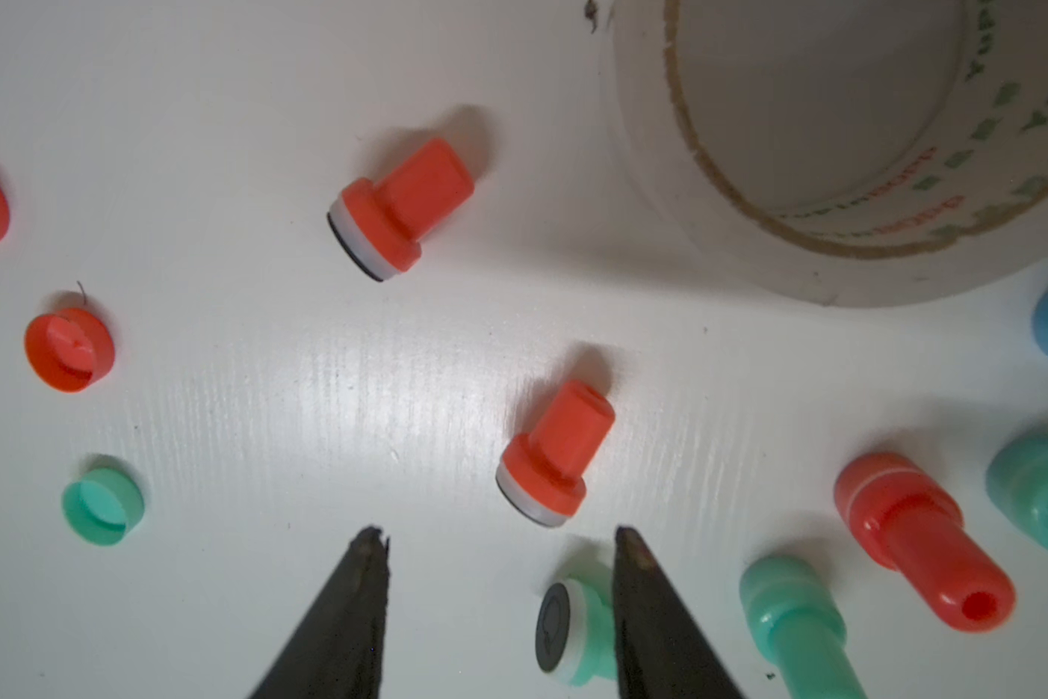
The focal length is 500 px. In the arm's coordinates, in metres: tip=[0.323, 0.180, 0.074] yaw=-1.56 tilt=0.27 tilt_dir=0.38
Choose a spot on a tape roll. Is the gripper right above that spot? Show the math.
Tape roll: at (895, 71)
Spot straight below the gripper: (522, 403)
Gap right in the image ≈ 0.093 m
Gap up in the image ≈ 0.091 m
Image right, in the arm's axes = (cos(yaw), sin(yaw)) = (cos(-1.56), sin(-1.56)) = (0.011, -1.000)
Image up, in the arm's axes = (-sin(yaw), cos(yaw)) = (1.000, 0.011)
Move = gap right × image right + gap up × image up = 0.093 × (0.011, -1.000) + 0.091 × (1.000, 0.011) = (0.092, -0.092) m
New position = tip + move = (0.323, 0.180) + (0.092, -0.092) = (0.415, 0.088) m
Distance to move = √(0.092² + (-0.092)²) = 0.130 m
Lined up (within 0.02 m)? 0.130 ≥ 0.02, so no
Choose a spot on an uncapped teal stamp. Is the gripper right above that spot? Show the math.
Uncapped teal stamp: at (574, 622)
Spot straight below the gripper: (522, 403)
Gap right in the image ≈ 0.017 m
Gap up in the image ≈ -0.059 m
Image right, in the arm's axes = (cos(yaw), sin(yaw)) = (cos(-1.56), sin(-1.56)) = (0.011, -1.000)
Image up, in the arm's axes = (-sin(yaw), cos(yaw)) = (1.000, 0.011)
Move = gap right × image right + gap up × image up = 0.017 × (0.011, -1.000) + (-0.059) × (1.000, 0.011) = (-0.059, -0.018) m
New position = tip + move = (0.323, 0.180) + (-0.059, -0.018) = (0.264, 0.162) m
Distance to move = √((-0.059)² + (-0.018)²) = 0.062 m
Lined up (within 0.02 m)? 0.062 ≥ 0.02, so no
